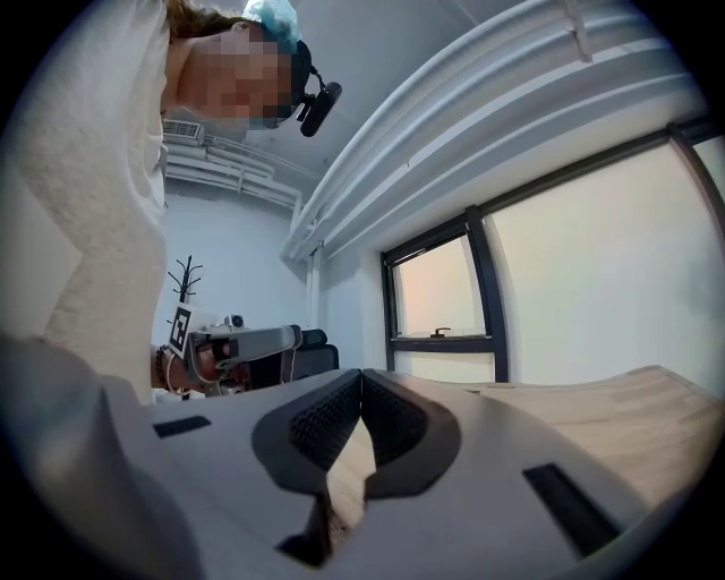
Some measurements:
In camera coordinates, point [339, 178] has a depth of 103 cm.
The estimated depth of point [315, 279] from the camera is 192 cm.
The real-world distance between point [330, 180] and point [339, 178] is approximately 7 cm.
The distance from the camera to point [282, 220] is 234 cm.
